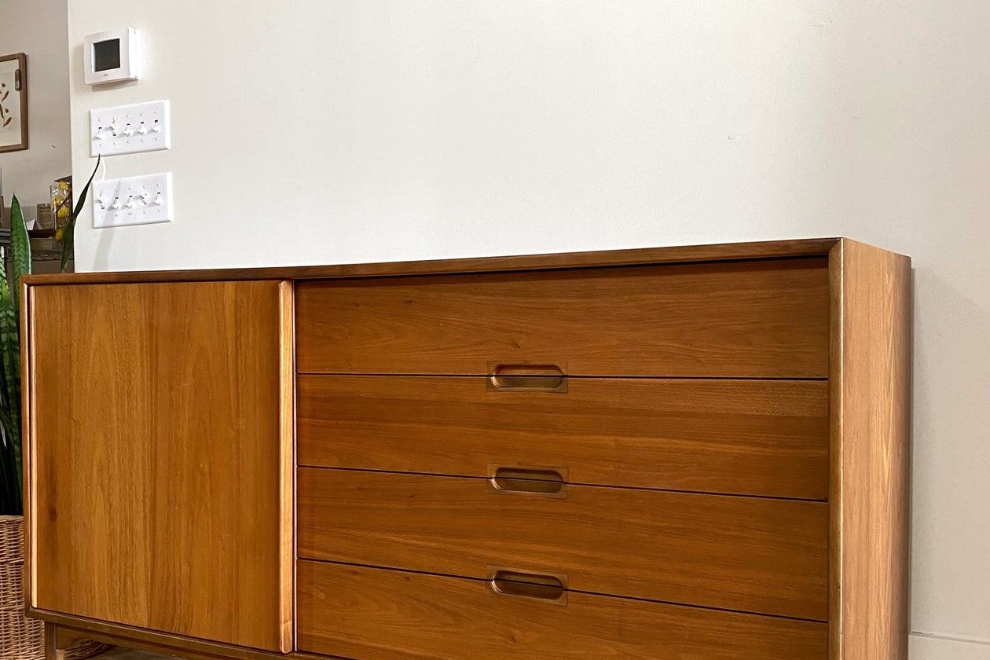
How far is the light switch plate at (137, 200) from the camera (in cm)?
248.0
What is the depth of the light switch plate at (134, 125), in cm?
247.1
